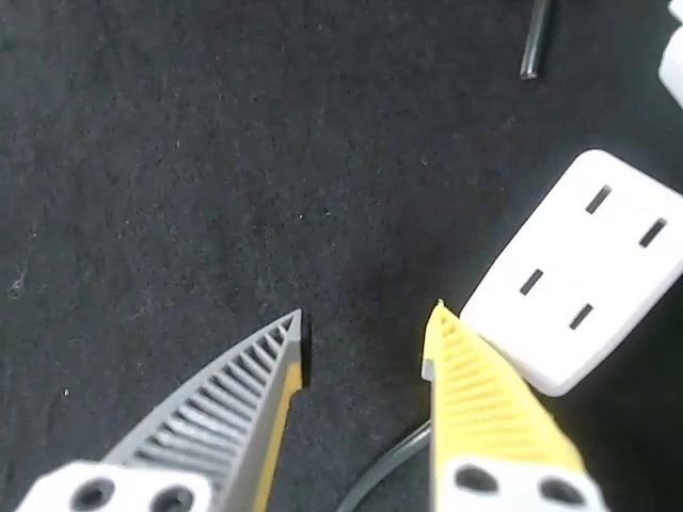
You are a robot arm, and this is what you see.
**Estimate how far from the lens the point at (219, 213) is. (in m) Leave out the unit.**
0.129

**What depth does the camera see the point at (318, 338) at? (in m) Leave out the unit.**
0.116

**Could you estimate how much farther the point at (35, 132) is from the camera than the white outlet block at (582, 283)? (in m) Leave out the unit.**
0.072

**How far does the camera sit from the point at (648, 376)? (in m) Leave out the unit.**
0.090

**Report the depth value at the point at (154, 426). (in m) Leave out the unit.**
0.081

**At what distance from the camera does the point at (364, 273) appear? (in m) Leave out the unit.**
0.113

